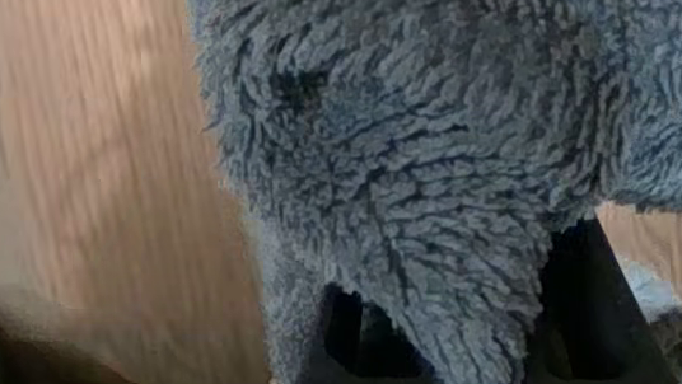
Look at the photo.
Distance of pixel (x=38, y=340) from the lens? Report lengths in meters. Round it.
About 0.56 meters
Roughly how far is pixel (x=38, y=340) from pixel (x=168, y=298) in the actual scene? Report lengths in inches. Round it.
About 4 inches
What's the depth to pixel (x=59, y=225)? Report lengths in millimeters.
About 524 millimeters
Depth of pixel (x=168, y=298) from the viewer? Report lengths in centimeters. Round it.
About 54 centimeters
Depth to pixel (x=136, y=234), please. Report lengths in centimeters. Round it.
About 52 centimeters
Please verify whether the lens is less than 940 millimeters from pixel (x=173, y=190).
Yes
